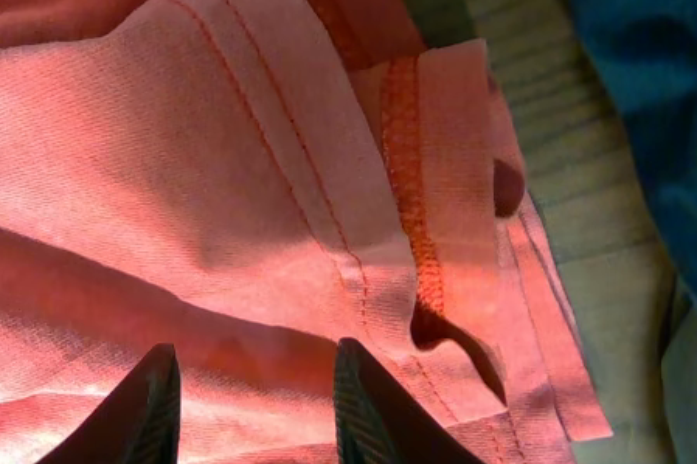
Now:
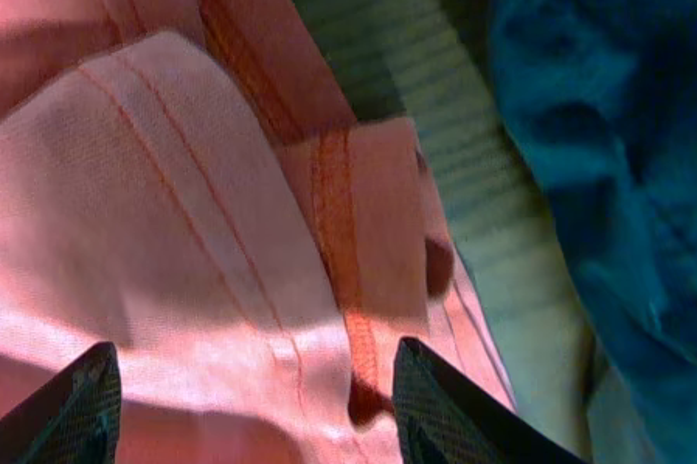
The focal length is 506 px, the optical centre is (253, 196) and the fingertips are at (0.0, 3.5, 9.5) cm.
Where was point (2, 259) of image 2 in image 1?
[93, 170]
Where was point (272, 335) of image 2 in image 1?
[338, 255]
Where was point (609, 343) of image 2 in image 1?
[683, 267]
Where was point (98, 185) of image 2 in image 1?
[179, 95]
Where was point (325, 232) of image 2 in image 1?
[392, 148]
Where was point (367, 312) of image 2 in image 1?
[432, 234]
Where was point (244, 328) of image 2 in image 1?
[312, 246]
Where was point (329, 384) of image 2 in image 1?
[393, 306]
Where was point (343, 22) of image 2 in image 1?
out of view
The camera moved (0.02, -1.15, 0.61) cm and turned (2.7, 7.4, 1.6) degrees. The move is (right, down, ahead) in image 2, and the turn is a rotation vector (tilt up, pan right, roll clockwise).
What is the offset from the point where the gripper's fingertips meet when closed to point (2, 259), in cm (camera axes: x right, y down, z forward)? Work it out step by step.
Same point in image 1: (93, 170)
Lens distortion: small
Without the rotation = (93, 170) rotated by (-2.7, -7.4, -1.6) degrees = (17, 199)
Shift in y = 199 - 259 = -60 px
Pixels from centre = 199 - 196 = 3 px
Depth = (focal length * move down - pixels from centre * move ahead) / shift = (506 * (-1.15) - 3 * 0.61) / (-60) = (-581.9 - 1.83) / (-60) = -583.73 / (-60) = 9.7 cm
Right of the camera = (x - centre x) * depth / focal length = (2 - 253) * 9.7 / 506 = -4.8 cm
Down from the camera = (y - centre y) * depth / focal length = (259 - 196) * 9.7 / 506 = 1.2 cm
From the fingertips = (right, down, depth) - fingertips = (-4.8, 1.2, 9.7) - (0.0, 3.5, 9.5) = (-4.8, -2.3, 0.2) cm
Would closing now pinch that exact spot? no
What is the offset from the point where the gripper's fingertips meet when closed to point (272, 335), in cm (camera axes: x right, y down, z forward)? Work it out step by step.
Same point in image 1: (338, 255)
Lens distortion: small
Without the rotation = (338, 255) rotated by (-2.7, -7.4, -1.6) degrees = (274, 277)
Shift in y = 277 - 335 = -58 px
Pixels from centre = 277 - 196 = 81 px
Depth = (focal length * move down - pixels from centre * move ahead) / shift = (506 * (-1.15) - 81 * 0.61) / (-58) = (-581.9 - 49.41) / (-58) = -631.31 / (-58) = 10.9 cm
Right of the camera = (x - centre x) * depth / focal length = (272 - 253) * 10.9 / 506 = 0.4 cm
Down from the camera = (y - centre y) * depth / focal length = (335 - 196) * 10.9 / 506 = 3.0 cm
From the fingertips = (right, down, depth) - fingertips = (0.4, 3.0, 10.9) - (0.0, 3.5, 9.5) = (0.4, -0.5, 1.4) cm
Would closing now pinch that exact spot? maybe
